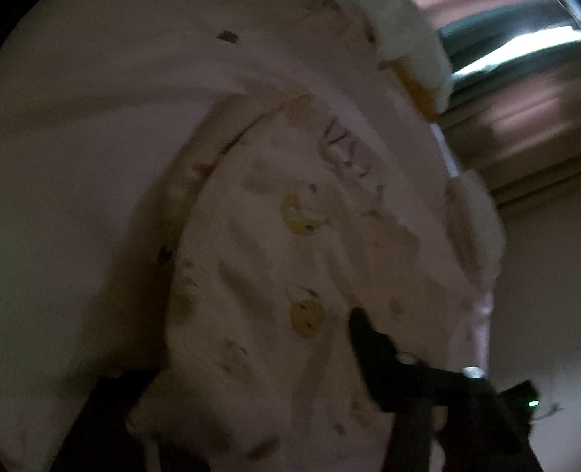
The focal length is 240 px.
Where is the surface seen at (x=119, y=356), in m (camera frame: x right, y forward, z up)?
(-0.064, 0.064, -0.043)

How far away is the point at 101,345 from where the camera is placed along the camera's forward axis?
61 millimetres

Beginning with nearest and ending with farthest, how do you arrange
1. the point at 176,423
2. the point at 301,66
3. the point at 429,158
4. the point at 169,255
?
the point at 176,423, the point at 169,255, the point at 301,66, the point at 429,158

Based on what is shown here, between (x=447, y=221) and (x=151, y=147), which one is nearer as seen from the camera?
(x=151, y=147)

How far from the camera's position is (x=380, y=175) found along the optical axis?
11.74 inches

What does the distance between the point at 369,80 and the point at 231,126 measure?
0.378 metres

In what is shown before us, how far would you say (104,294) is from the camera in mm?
69

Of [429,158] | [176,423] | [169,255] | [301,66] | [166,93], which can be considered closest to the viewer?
[176,423]

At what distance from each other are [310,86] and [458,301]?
1.700 feet

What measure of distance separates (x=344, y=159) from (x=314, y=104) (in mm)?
72

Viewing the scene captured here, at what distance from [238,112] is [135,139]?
7.7 cm

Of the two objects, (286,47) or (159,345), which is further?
(286,47)

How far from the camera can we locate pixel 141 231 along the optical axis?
88 millimetres

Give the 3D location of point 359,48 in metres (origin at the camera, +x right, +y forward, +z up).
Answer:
(0.134, 0.361, 0.379)

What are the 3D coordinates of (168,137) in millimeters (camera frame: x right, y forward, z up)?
(-64, 109, 53)

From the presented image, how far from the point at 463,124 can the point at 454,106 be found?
11.1 centimetres

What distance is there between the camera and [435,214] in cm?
45.3

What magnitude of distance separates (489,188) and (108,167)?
1672 millimetres

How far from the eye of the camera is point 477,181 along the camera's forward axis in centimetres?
52.5

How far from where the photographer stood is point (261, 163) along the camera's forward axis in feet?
0.473

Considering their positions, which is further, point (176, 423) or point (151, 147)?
point (151, 147)

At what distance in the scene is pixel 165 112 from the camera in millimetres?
111

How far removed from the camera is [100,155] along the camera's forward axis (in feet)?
0.264
